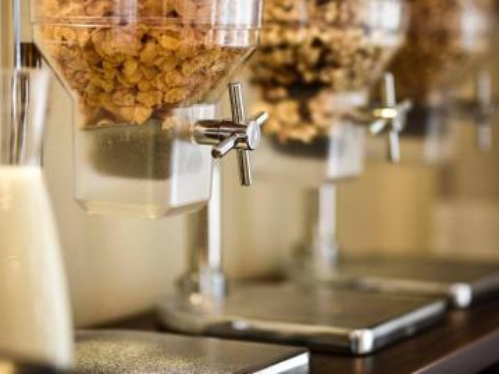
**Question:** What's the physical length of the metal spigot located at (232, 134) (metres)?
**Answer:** Approx. 0.1 m.

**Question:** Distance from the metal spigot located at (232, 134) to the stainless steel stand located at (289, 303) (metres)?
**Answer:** Approx. 0.4 m.

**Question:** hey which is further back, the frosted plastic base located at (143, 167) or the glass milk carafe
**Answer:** The frosted plastic base.

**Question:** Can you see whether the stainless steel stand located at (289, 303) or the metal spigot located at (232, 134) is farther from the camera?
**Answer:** The stainless steel stand.

